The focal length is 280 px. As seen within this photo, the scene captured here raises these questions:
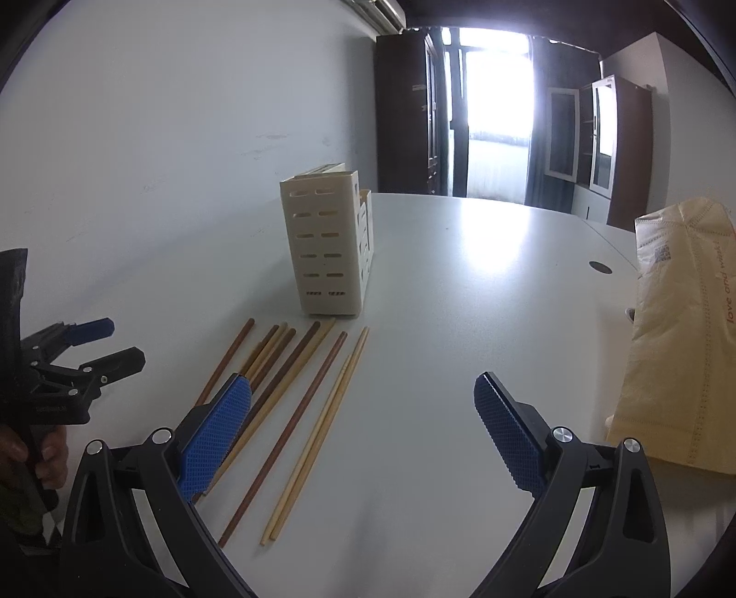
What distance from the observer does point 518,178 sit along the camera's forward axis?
8.188 feet

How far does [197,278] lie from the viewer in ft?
1.383

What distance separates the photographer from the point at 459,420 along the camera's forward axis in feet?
0.630

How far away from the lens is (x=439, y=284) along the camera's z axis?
36.5 cm

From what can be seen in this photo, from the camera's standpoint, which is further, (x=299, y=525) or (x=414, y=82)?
(x=414, y=82)

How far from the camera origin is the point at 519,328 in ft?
0.912

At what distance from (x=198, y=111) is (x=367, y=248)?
0.813 metres

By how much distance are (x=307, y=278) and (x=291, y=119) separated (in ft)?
3.821

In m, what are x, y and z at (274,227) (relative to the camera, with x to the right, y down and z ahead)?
(-0.234, -0.183, 0.653)

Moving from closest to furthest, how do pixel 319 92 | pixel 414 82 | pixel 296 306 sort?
1. pixel 296 306
2. pixel 319 92
3. pixel 414 82

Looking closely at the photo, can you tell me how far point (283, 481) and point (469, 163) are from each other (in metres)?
3.160

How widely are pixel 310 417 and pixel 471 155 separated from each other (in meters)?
3.105

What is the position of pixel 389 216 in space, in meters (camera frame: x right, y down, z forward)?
(0.049, -0.205, 0.663)

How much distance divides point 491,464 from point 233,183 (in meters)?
1.068

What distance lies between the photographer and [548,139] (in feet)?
6.452

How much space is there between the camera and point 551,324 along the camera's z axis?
10.93 inches

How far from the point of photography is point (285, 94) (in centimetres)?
97.4

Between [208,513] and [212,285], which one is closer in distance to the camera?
[208,513]

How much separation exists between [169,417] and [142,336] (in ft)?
0.556

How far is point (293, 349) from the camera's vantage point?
268mm

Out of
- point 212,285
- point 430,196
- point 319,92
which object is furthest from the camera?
point 319,92

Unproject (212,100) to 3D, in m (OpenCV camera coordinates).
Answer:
(-0.527, -0.675, 0.659)

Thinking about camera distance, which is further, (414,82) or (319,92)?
(414,82)
